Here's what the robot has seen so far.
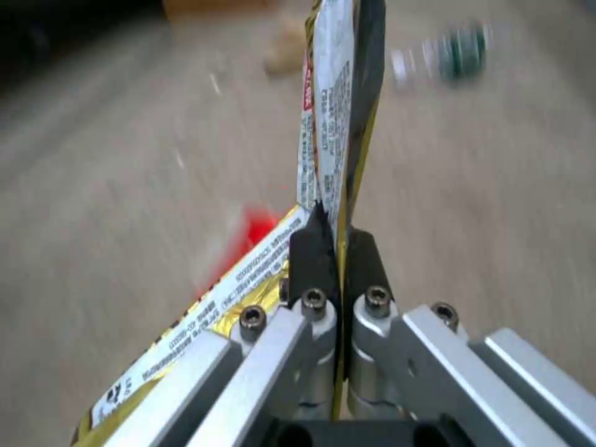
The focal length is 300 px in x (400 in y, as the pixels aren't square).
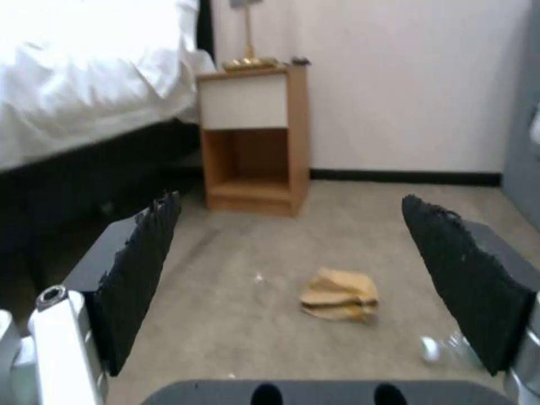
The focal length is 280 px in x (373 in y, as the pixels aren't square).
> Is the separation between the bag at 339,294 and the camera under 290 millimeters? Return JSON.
{"answer": false}
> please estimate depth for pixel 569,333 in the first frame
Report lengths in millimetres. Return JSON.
{"answer_mm": 254}
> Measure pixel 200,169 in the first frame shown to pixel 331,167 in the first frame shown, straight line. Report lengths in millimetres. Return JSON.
{"answer_mm": 383}
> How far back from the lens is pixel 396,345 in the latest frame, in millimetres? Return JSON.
{"answer_mm": 578}
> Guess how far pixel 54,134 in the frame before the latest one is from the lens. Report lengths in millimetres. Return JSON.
{"answer_mm": 633}
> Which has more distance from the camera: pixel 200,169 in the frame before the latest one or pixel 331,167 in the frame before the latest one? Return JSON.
{"answer": "pixel 200,169 in the frame before the latest one"}
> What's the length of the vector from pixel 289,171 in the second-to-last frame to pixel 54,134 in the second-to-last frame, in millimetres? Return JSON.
{"answer_mm": 545}
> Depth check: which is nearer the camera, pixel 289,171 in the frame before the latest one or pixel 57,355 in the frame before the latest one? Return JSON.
{"answer": "pixel 57,355 in the frame before the latest one"}
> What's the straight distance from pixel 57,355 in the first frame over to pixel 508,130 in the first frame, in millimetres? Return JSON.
{"answer_mm": 598}
